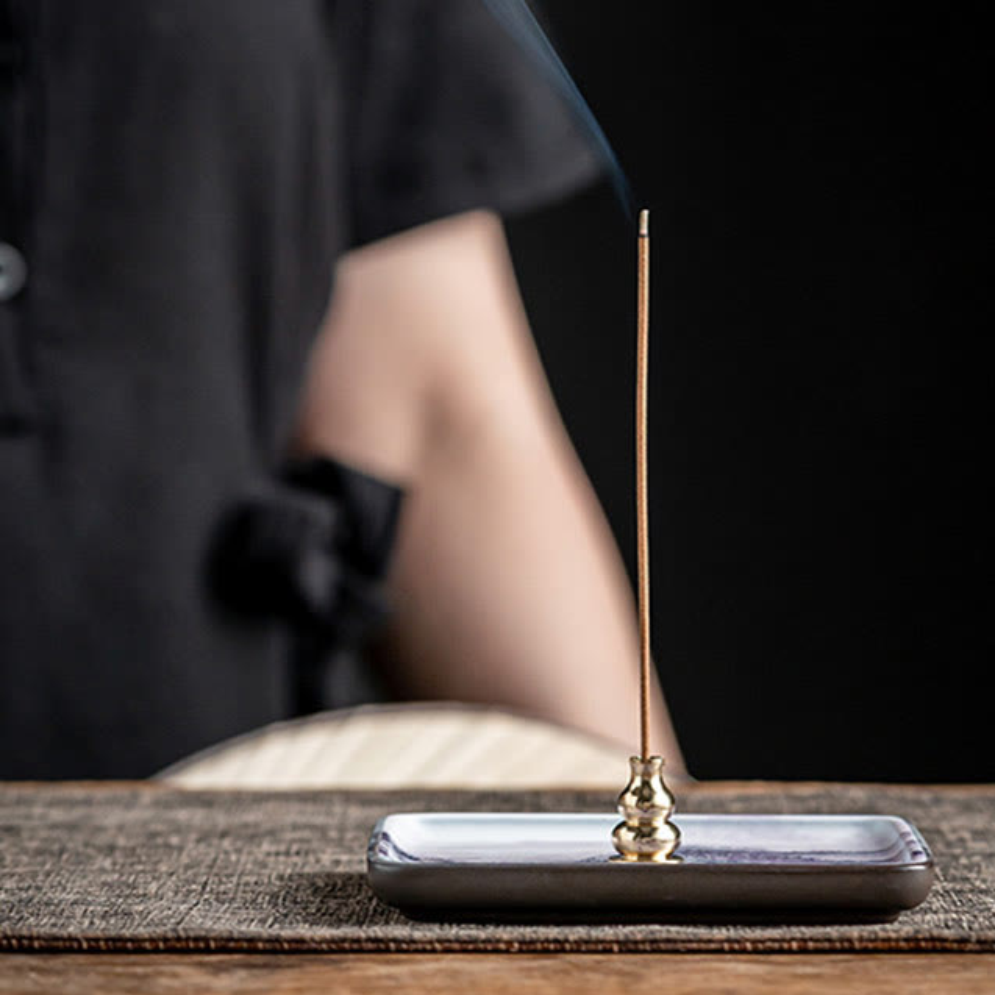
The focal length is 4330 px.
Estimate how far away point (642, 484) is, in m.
0.91
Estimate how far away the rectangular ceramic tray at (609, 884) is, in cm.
88.1
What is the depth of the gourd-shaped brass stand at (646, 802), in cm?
90.4
